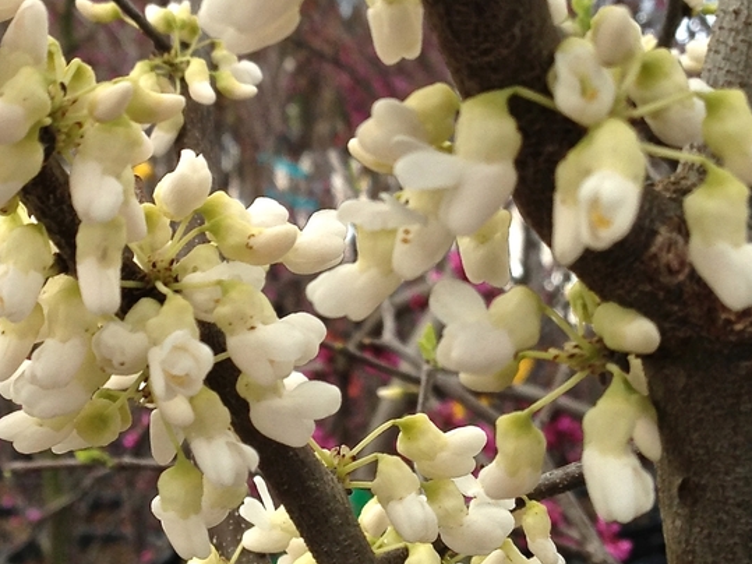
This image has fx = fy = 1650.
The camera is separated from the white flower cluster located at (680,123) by 256 mm.
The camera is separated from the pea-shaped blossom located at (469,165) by 247 mm.
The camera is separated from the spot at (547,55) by 252 mm.
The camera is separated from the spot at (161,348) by 281 mm.
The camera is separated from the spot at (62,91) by 280 mm.
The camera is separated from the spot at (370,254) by 280 mm.
